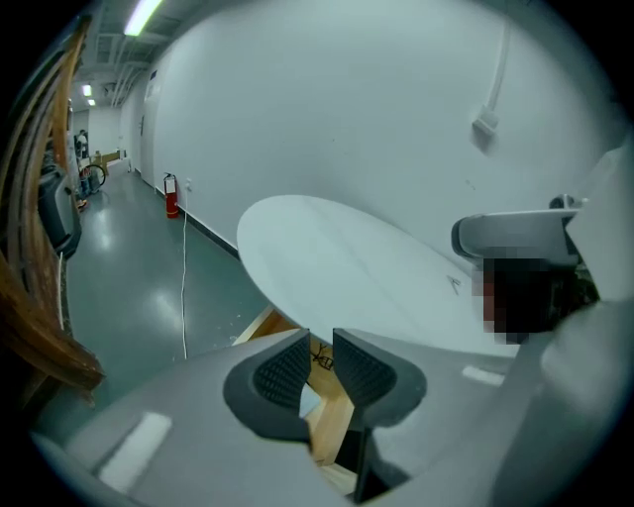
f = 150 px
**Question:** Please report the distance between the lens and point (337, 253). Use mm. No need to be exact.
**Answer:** approx. 271 mm

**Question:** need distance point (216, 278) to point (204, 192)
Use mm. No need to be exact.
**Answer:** approx. 694 mm

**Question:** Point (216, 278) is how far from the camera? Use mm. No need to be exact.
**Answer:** approx. 932 mm

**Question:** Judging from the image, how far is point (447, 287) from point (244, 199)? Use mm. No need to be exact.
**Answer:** approx. 1063 mm

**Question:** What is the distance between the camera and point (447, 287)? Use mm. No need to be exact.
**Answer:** approx. 330 mm

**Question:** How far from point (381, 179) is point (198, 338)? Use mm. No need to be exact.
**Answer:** approx. 1187 mm

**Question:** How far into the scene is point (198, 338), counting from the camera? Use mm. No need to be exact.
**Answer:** approx. 621 mm

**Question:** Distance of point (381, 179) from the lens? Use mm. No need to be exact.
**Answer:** approx. 543 mm

